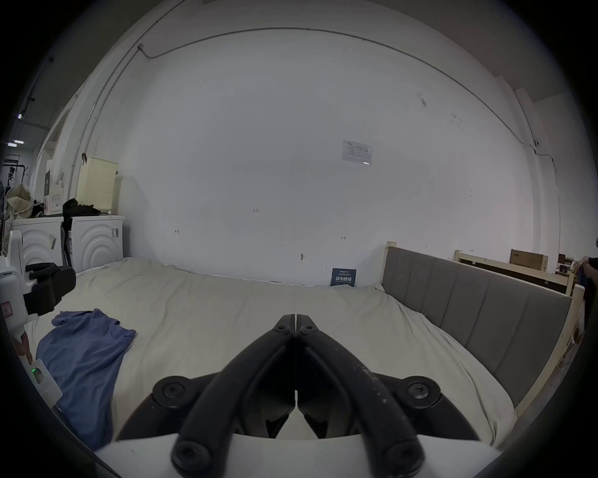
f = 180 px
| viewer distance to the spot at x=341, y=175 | 117 cm |
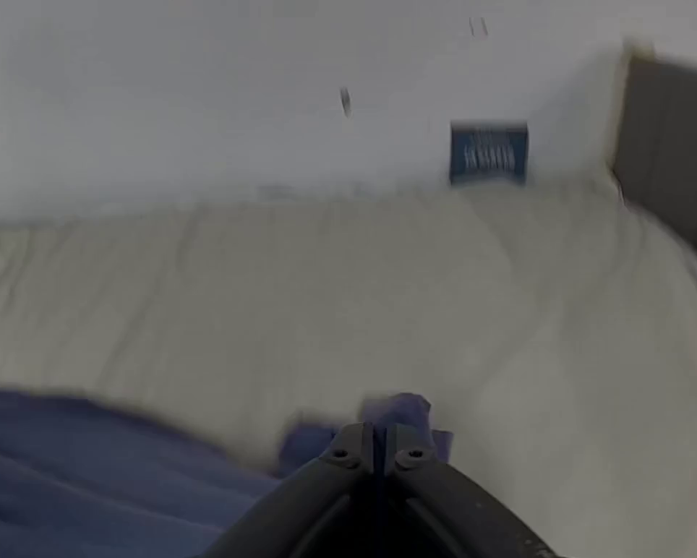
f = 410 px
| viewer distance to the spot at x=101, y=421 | 34 cm |
